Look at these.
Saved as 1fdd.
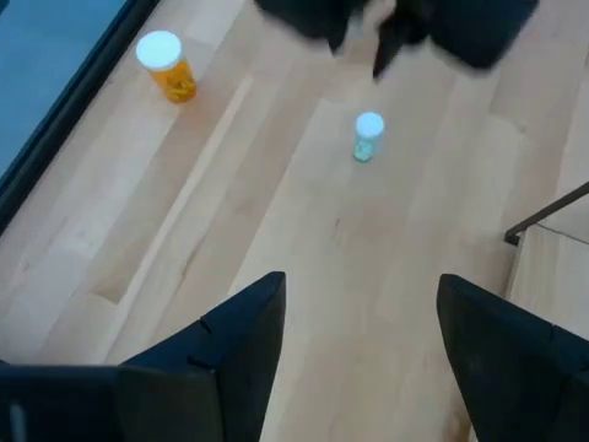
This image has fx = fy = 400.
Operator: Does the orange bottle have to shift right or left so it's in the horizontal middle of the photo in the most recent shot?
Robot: right
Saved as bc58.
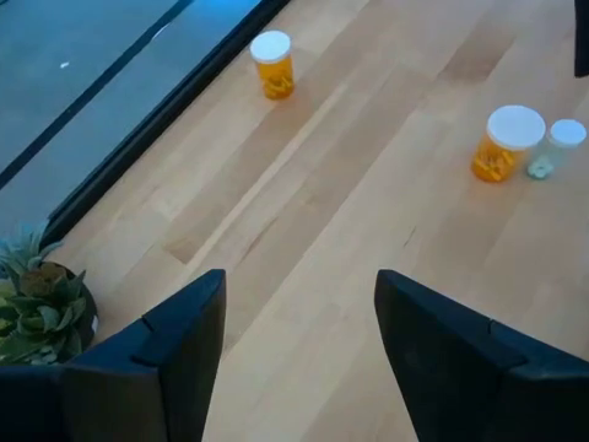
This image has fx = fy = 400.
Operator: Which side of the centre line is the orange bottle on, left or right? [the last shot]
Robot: right
